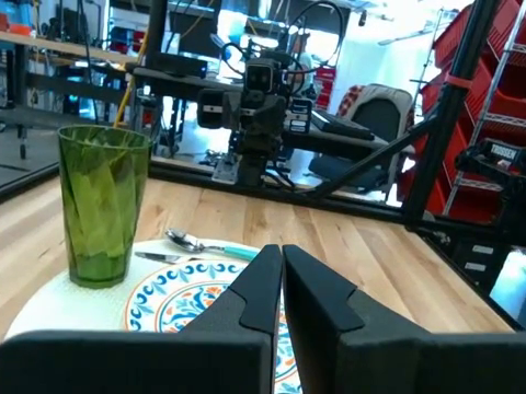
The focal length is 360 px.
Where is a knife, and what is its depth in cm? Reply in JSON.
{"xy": [146, 255], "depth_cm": 45.2}
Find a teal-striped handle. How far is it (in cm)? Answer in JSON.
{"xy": [237, 252], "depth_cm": 48.8}
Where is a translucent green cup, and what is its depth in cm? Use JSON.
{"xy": [105, 152], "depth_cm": 32.4}
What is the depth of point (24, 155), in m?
2.725
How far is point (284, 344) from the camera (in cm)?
33.7
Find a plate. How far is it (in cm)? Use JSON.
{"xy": [183, 288], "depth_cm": 38.6}
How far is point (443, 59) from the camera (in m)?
1.966
